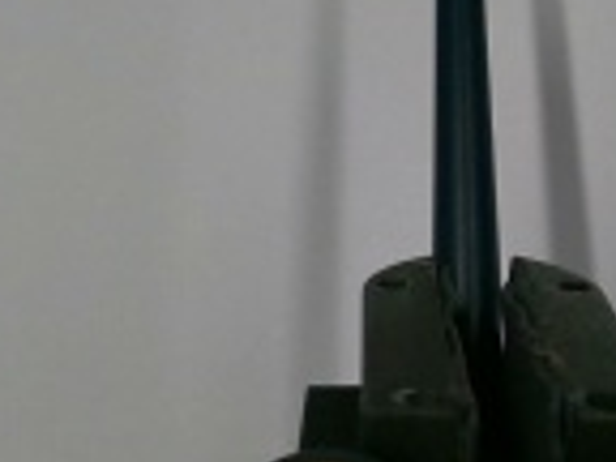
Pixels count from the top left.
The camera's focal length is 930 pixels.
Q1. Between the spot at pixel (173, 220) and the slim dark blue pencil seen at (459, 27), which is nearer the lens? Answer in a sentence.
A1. In this photo, of the slim dark blue pencil seen at (459, 27) and the spot at pixel (173, 220), the one closer to the camera is the slim dark blue pencil seen at (459, 27).

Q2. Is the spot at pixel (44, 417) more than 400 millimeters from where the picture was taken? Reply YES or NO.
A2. NO.

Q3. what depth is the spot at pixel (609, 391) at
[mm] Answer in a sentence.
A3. The spot at pixel (609, 391) appears at a camera distance of 75 millimeters.

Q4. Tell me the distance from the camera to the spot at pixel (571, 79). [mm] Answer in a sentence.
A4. The estimated depth of the spot at pixel (571, 79) from the camera is 183 millimeters.

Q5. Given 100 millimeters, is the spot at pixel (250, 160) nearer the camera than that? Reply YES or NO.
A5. NO.

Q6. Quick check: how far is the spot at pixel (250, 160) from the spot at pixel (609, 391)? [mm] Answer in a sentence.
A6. The straight-line distance between the spot at pixel (250, 160) and the spot at pixel (609, 391) is 118 millimeters.

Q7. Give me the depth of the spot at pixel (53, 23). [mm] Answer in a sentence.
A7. The range from the camera to the spot at pixel (53, 23) is 198 millimeters.

